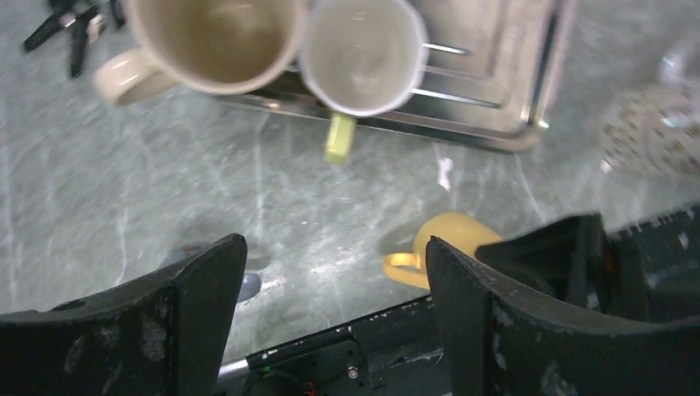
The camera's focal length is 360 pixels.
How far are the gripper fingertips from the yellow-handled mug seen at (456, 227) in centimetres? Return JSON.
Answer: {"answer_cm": 21.8}
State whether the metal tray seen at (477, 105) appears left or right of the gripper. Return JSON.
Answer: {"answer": "right"}
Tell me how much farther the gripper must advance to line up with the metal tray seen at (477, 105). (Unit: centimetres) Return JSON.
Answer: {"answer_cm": 21.8}
